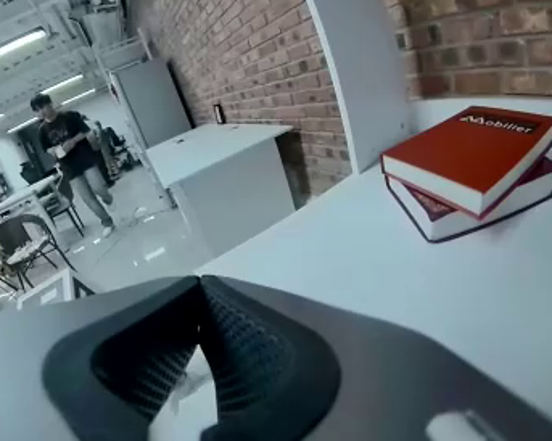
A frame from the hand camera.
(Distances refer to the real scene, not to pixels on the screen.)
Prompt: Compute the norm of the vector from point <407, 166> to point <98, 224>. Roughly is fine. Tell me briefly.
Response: Point <407, 166> and point <98, 224> are 116in apart.

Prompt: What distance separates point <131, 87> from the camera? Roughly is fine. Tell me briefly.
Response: In camera coordinates, point <131, 87> has a depth of 64in.

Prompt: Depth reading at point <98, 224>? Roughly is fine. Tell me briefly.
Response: The photo places point <98, 224> at a depth of 91in.

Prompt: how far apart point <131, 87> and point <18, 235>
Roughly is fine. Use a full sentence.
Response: A straight line from point <131, 87> to point <18, 235> would be 66in long.

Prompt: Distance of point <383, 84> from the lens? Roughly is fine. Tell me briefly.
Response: Point <383, 84> is at a depth of 18in.

